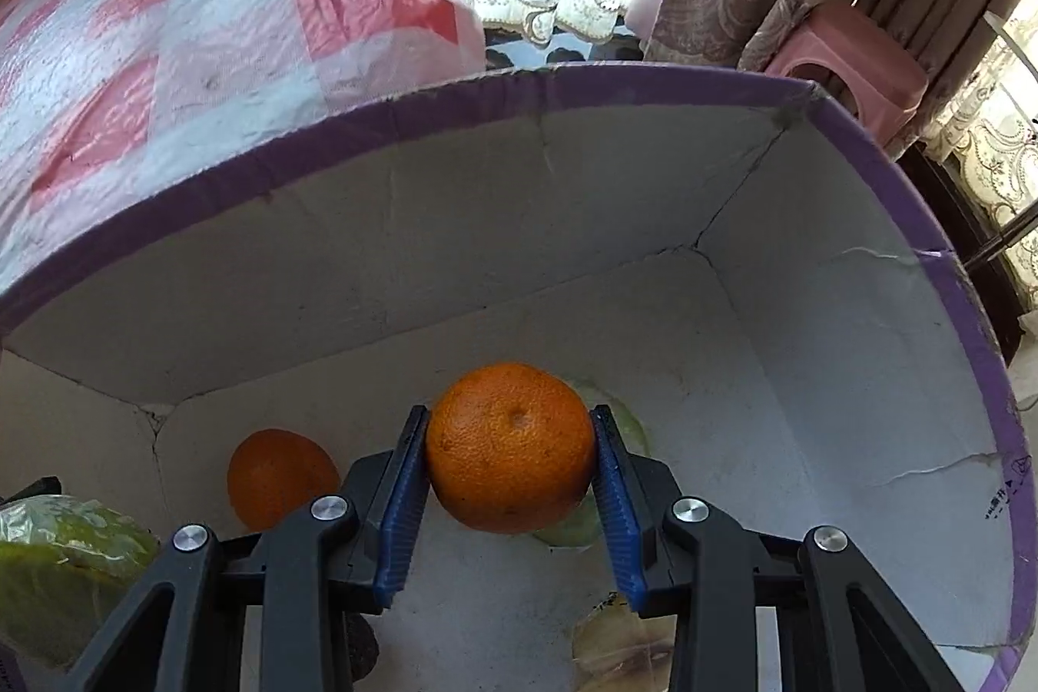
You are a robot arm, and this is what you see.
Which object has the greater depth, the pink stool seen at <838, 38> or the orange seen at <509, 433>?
pink stool
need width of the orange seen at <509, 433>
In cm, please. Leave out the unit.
3.7
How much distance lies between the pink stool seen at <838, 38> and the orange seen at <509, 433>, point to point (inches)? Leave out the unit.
36.8
